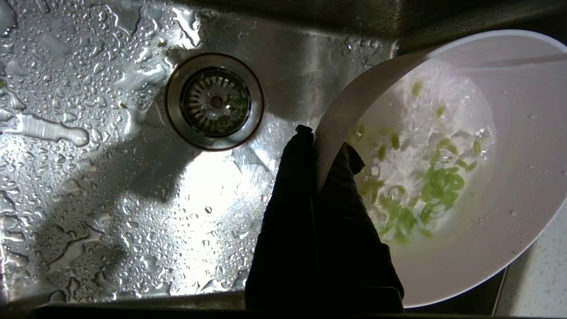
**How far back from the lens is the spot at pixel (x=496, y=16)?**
About 254 mm from the camera.

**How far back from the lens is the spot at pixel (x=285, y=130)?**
About 389 mm from the camera.

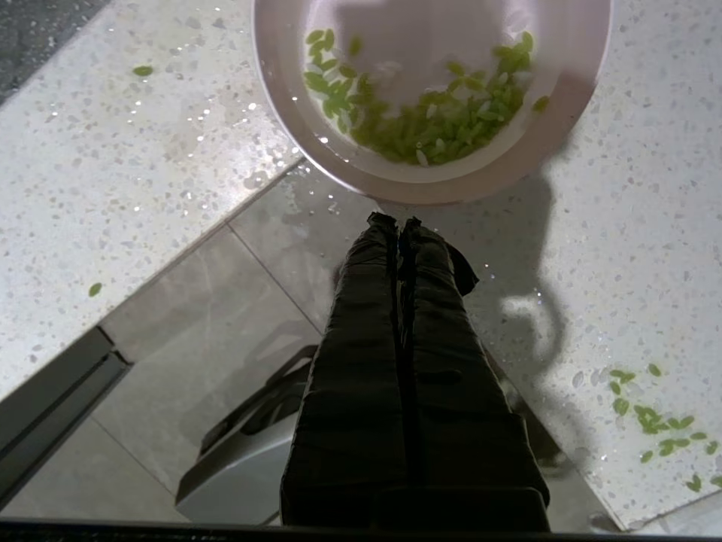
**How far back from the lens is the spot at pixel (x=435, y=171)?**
About 206 mm from the camera.

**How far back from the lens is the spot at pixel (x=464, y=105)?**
About 208 mm from the camera.

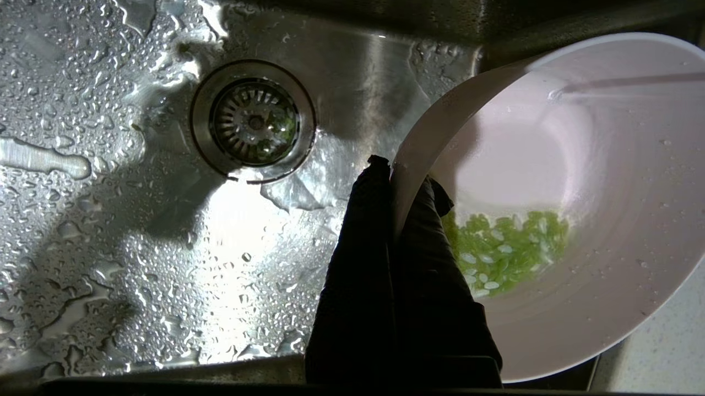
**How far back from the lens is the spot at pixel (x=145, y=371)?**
About 385 mm from the camera.

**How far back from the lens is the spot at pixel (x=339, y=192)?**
About 398 mm from the camera.

